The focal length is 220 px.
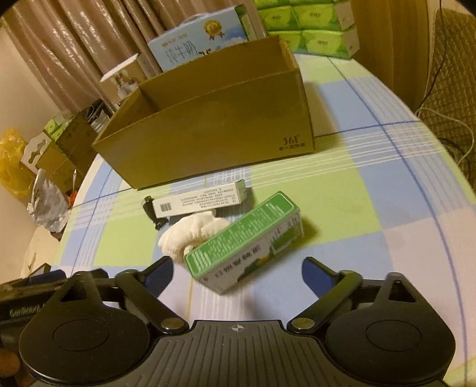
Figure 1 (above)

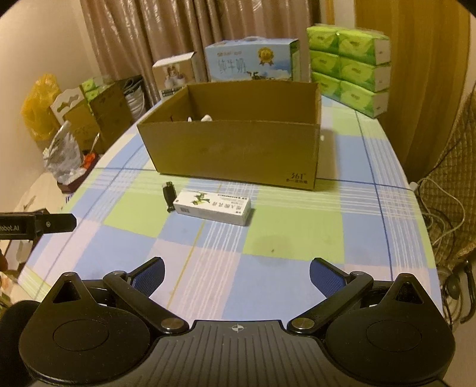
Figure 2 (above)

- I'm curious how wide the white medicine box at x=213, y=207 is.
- approx. 4.5 centimetres
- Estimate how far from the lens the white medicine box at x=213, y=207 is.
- approx. 35.0 centimetres
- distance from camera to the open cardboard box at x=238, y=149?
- approx. 35.9 centimetres
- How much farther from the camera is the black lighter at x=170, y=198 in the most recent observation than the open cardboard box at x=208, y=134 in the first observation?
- 12.2 centimetres
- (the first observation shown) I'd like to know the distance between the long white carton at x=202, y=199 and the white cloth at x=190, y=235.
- approx. 6.2 centimetres
